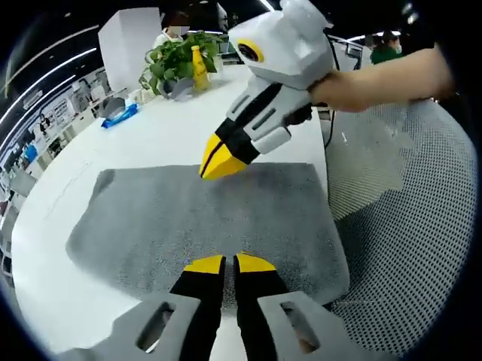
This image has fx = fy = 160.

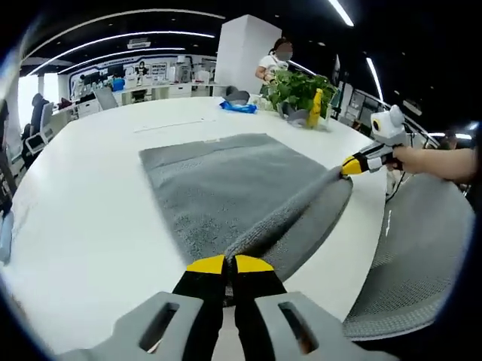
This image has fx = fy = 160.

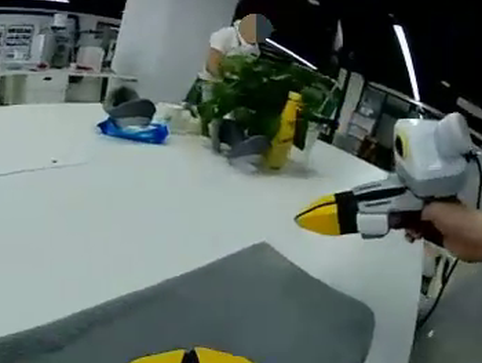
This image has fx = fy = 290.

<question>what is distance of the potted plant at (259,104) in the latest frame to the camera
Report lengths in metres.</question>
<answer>0.737 m</answer>
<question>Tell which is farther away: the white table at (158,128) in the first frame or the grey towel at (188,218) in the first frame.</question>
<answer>the white table</answer>
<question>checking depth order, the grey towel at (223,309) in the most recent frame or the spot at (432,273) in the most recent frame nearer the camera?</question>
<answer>the grey towel at (223,309) in the most recent frame</answer>
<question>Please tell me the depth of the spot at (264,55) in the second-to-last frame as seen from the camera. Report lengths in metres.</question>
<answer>2.664 m</answer>
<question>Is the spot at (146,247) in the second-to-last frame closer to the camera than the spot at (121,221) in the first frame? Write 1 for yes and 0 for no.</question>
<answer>1</answer>
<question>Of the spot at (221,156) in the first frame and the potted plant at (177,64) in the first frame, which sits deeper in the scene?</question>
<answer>the potted plant at (177,64) in the first frame</answer>
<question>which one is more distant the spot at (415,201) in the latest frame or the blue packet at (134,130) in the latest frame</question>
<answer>the blue packet at (134,130) in the latest frame</answer>
